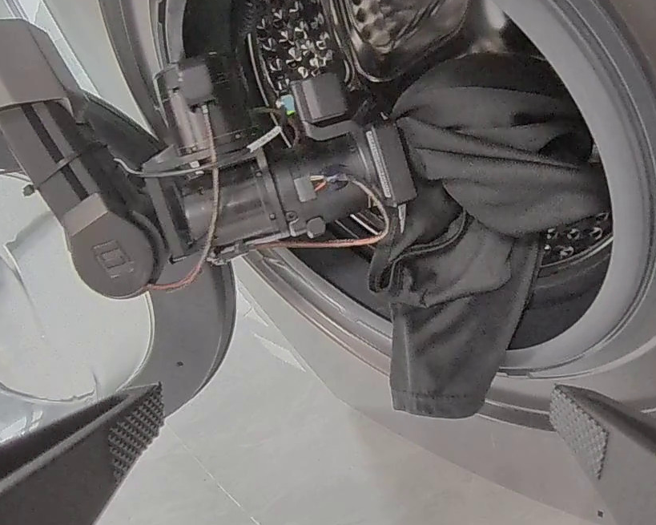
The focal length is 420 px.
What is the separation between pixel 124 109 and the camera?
365mm

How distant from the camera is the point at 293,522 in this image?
1.845 ft

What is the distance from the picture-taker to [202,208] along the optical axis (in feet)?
0.774

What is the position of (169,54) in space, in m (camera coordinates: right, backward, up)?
(-0.106, -0.240, 0.131)

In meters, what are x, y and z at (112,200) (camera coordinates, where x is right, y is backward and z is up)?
(-0.123, -0.221, 0.031)

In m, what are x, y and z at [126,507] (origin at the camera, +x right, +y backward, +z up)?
(-0.371, -0.701, -0.469)

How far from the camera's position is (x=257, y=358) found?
854 millimetres

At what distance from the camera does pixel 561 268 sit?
0.855 ft

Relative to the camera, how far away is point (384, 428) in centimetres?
61.2

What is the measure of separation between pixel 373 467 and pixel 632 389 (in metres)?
0.451

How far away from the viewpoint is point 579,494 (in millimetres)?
354

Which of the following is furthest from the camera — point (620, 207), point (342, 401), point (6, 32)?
point (342, 401)

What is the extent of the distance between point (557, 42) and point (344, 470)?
0.615m

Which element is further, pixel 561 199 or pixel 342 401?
pixel 342 401

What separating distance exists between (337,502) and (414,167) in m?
0.508

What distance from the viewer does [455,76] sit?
0.205 meters

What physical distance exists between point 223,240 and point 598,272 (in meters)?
0.227

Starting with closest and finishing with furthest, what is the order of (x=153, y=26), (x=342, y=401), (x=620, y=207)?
1. (x=620, y=207)
2. (x=153, y=26)
3. (x=342, y=401)

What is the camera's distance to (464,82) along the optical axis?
202mm

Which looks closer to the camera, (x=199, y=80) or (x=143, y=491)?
(x=199, y=80)

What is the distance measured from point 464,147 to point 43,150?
233 millimetres

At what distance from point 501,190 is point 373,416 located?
1.558 ft

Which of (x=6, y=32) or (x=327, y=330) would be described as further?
(x=327, y=330)
